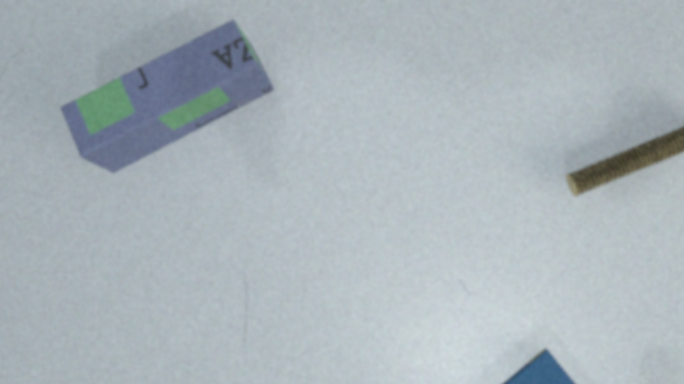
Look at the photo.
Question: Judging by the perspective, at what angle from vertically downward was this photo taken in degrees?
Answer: 14°

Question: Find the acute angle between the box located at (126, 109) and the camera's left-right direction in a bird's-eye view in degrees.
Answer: 27°

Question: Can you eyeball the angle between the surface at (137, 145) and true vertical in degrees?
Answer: 0°

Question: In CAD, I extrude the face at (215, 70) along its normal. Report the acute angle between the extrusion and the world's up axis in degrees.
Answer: 0°

